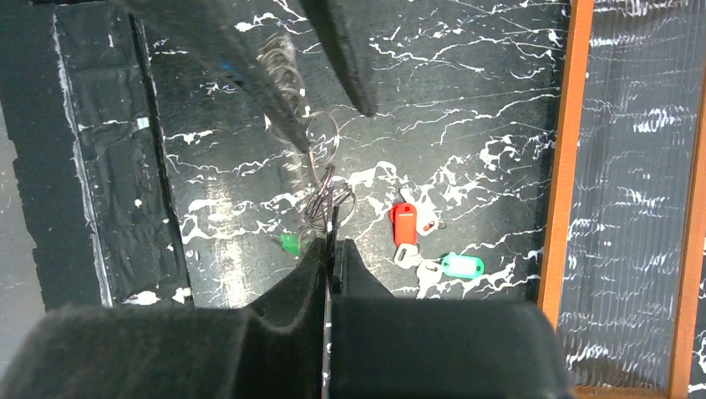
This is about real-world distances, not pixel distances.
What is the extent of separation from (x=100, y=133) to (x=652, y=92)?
579 millimetres

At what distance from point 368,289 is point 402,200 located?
11.23 inches

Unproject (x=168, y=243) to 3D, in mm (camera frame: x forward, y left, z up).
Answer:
(340, 175, -41)

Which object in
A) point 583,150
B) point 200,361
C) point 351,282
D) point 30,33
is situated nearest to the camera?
point 200,361

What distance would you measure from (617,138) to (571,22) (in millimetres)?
137

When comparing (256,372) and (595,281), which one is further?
(595,281)

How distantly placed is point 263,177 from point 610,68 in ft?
1.296

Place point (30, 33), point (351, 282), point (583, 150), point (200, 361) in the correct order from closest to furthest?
point (200, 361)
point (351, 282)
point (30, 33)
point (583, 150)

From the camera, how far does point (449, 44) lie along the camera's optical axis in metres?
0.374

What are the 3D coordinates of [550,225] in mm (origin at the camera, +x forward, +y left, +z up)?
(374, -205, -27)

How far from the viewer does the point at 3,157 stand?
1.045ft

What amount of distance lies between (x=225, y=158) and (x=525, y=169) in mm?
310

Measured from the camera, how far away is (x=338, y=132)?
359 mm

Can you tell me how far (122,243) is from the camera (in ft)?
1.096

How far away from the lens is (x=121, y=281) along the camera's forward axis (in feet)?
1.096

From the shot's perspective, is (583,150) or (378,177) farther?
(583,150)

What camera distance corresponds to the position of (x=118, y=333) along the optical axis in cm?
3.2

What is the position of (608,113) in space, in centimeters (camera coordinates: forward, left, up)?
(39.9, -28.4, 9.6)

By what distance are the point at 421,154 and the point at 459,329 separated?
13.74 inches

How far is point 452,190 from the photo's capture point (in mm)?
376

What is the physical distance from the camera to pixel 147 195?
33.7 centimetres

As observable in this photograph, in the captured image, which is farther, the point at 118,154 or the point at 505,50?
the point at 505,50

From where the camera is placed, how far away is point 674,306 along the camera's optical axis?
1.351 ft
